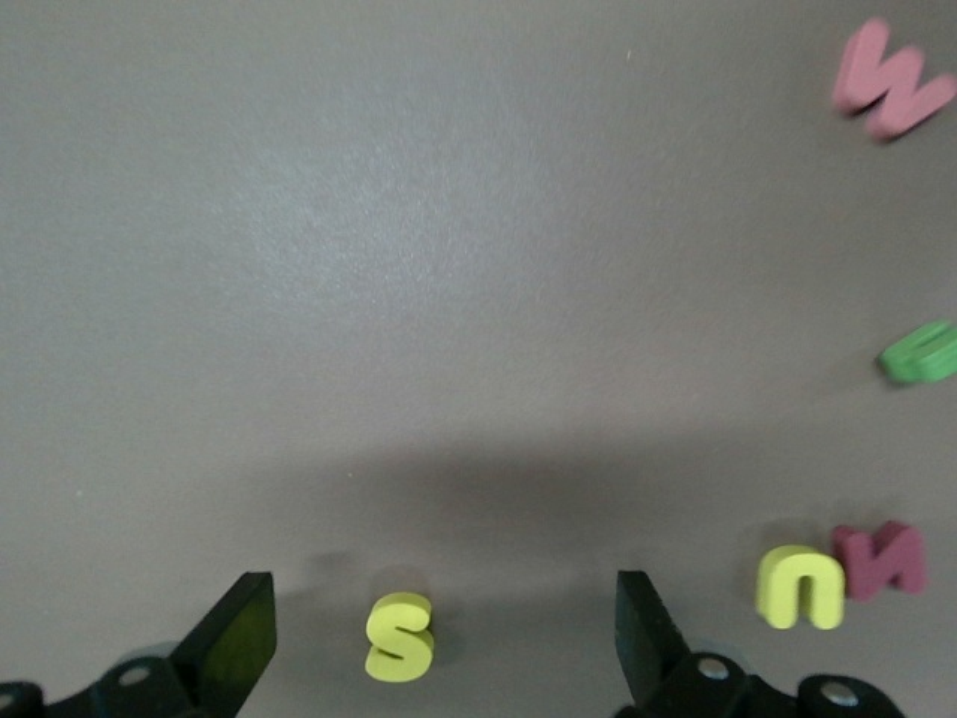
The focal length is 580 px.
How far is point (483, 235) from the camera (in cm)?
17.8
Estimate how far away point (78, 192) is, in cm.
17.2
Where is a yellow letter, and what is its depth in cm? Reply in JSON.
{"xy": [399, 657], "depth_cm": 17.5}
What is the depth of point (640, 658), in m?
0.125
